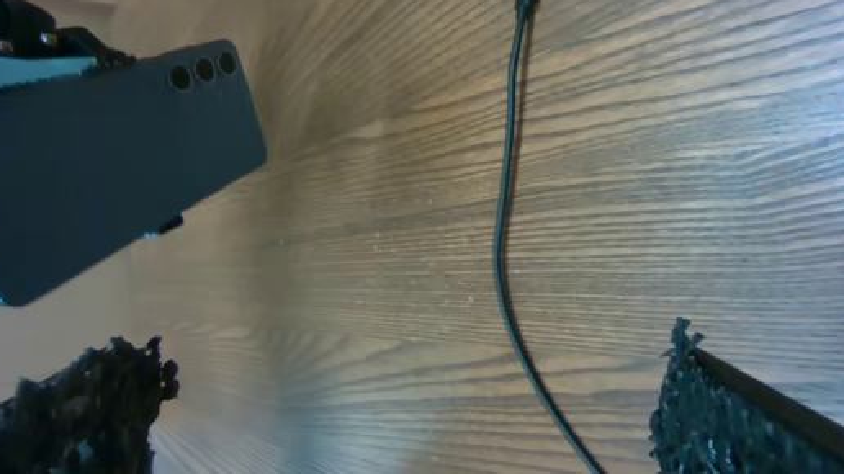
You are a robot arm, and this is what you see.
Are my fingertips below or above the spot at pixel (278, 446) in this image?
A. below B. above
B
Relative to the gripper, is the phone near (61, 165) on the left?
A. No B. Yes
B
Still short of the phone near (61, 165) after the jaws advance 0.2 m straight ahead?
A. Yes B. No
B
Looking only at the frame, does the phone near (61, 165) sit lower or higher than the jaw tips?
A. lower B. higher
B
